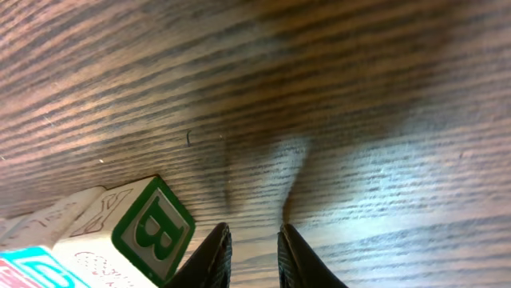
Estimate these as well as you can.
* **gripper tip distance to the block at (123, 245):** 43 mm.
